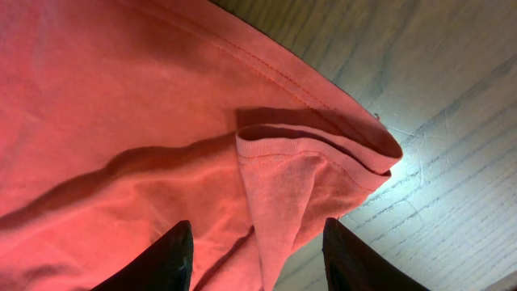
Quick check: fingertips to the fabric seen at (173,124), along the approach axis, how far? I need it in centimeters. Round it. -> 8 cm
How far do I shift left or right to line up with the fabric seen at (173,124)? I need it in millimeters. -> Left 52 mm
